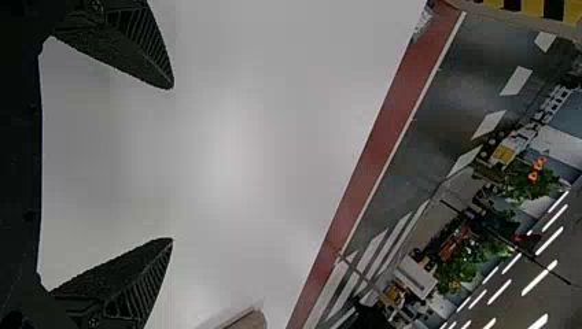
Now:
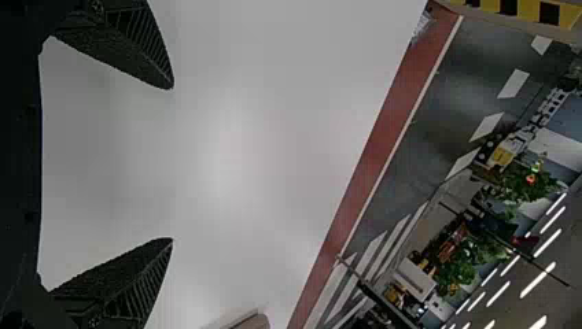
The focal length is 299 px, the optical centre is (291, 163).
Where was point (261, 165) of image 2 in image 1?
[260, 164]
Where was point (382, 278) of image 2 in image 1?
[383, 276]
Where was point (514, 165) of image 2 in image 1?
[516, 163]
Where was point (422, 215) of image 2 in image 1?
[423, 214]
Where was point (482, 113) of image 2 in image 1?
[484, 111]
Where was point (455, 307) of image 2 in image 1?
[456, 305]
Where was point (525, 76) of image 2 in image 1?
[527, 73]
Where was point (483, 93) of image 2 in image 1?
[486, 91]
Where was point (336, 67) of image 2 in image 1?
[336, 66]
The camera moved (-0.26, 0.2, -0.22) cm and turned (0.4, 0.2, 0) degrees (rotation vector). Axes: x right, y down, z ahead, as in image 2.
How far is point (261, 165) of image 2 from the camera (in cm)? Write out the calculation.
Same point in image 1: (260, 164)
Lens distortion: small
With the camera's turn undone = (260, 164) rotated by (-0.4, -0.2, 0) degrees = (259, 166)
Disparity in x = 259 - 261 = -2 px, too small to triangulate
Depth ~ 32.8 cm
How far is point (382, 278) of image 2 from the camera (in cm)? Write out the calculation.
Same point in image 1: (383, 276)
Lens distortion: small
With the camera's turn undone = (383, 276) rotated by (-0.4, -0.2, 0) degrees = (382, 278)
Disparity in x = 382 - 382 = 0 px, too small to triangulate
Depth ~ 682.6 cm
